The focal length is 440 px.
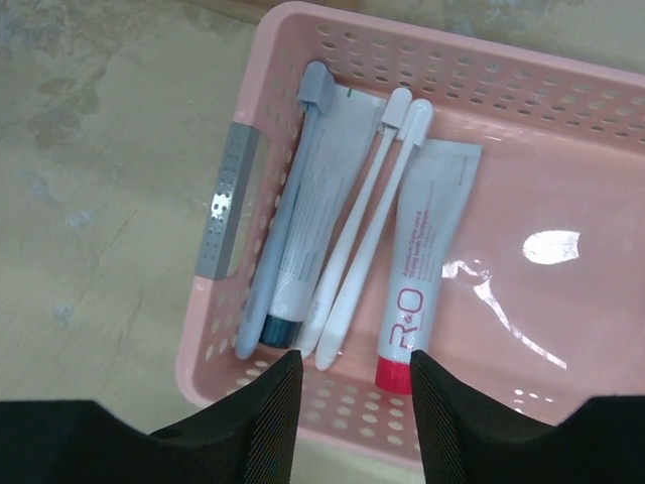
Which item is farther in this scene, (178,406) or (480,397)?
(178,406)

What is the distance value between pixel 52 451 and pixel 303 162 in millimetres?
251

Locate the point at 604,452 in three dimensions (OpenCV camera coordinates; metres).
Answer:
(0.025, 0.019, 0.036)

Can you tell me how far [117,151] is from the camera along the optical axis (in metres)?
0.325

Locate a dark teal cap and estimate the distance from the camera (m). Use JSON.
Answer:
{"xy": [278, 332], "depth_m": 0.274}

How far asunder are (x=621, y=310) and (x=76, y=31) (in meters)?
0.422

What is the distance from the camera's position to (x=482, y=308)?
280 mm

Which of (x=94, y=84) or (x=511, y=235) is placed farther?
(x=94, y=84)

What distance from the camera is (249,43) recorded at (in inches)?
12.13

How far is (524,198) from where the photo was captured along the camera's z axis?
0.275 meters

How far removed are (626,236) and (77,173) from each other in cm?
38.0

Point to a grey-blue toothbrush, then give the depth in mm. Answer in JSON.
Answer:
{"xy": [281, 222], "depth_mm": 272}

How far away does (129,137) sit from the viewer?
1.061 ft

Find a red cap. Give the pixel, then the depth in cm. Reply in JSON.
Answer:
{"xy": [393, 376], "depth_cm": 26.1}

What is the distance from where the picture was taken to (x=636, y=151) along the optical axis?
26.0cm

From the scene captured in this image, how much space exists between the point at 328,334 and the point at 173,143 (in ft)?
0.561

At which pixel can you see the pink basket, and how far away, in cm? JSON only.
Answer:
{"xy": [584, 161], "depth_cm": 26.8}

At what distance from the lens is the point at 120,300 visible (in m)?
0.326

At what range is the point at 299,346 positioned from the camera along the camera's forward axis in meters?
0.291

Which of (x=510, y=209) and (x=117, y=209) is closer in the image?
(x=510, y=209)

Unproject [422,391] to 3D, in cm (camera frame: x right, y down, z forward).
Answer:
(2.7, 4.0, 11.4)
